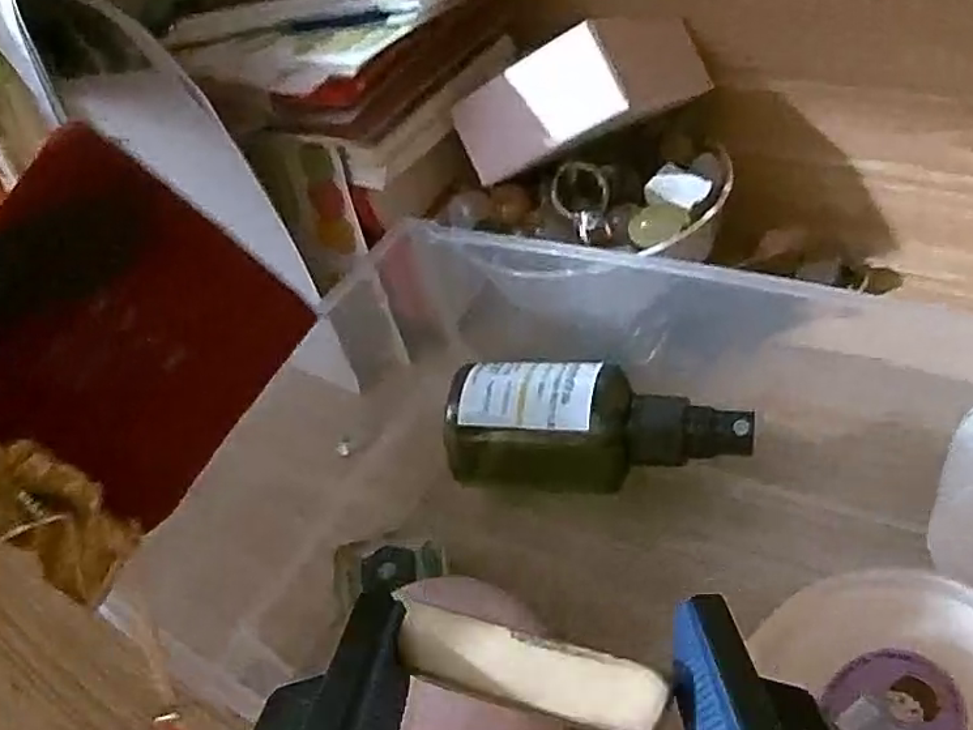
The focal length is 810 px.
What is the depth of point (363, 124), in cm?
25.9
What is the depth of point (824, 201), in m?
0.309
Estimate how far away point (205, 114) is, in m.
0.240
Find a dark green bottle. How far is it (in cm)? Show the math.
Position in the image: (572, 427)
Opposite edges: (446, 422), (754, 432)
Size in pixels = √((754 − 446)² + (432 − 422)²) = 308 px
Actual size ≈ 9.3 cm
Depth = focal length × actual size / size in pixels = 810 × 9.3 / 308 = 24.5 cm
